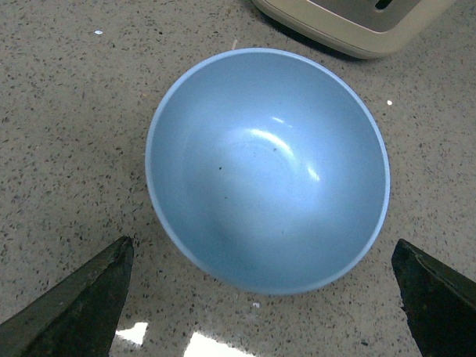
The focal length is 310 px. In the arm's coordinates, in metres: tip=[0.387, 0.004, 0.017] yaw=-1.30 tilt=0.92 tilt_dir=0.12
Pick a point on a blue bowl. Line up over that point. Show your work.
Blue bowl: at (268, 167)
Where the gripper would land: (228, 270)
Error right in the image ≈ 0.036 m
Error up in the image ≈ 0.078 m
Image right, in the arm's axes = (cos(yaw), sin(yaw)) = (cos(-1.30), sin(-1.30)) = (0.267, -0.964)
Image up, in the arm's axes = (-sin(yaw), cos(yaw)) = (0.964, 0.267)
Move = error right × image right + error up × image up = 0.036 × (0.267, -0.964) + 0.078 × (0.964, 0.267) = (0.085, -0.014) m
Target = tip + move = (0.387, 0.004) + (0.085, -0.014) = (0.472, -0.010) m
Length of the move = √(0.085² + (-0.014)²) = 0.086 m
Lined up before the move (within 0.02 m)? 0.086 ≥ 0.02, so no
